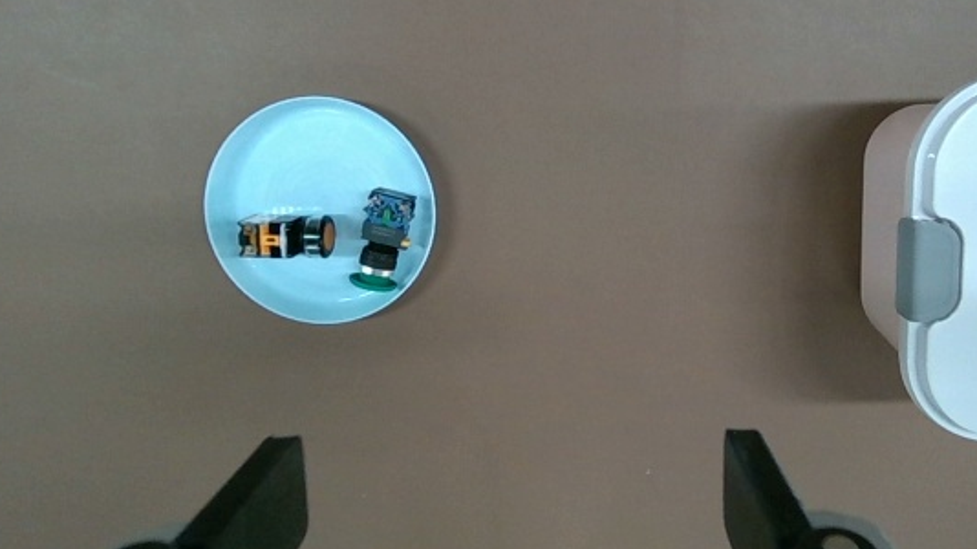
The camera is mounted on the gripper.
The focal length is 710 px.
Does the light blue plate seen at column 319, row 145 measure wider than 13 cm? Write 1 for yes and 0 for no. 1
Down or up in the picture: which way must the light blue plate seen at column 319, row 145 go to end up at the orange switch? down
